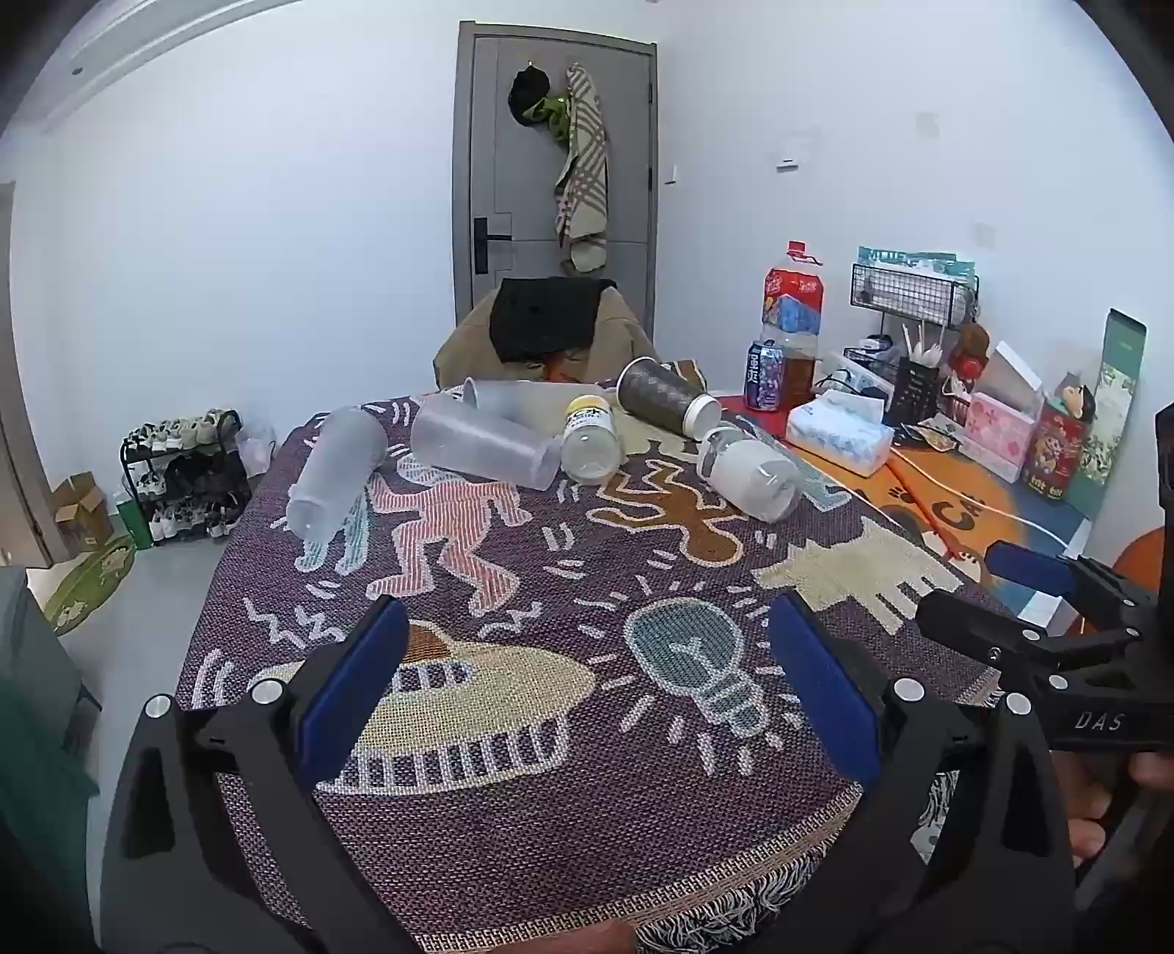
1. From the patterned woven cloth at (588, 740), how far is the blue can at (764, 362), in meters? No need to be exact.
0.63
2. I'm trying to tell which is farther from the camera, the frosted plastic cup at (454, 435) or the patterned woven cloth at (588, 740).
frosted plastic cup
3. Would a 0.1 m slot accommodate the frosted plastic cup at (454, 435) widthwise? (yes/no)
yes
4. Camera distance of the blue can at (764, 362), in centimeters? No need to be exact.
68
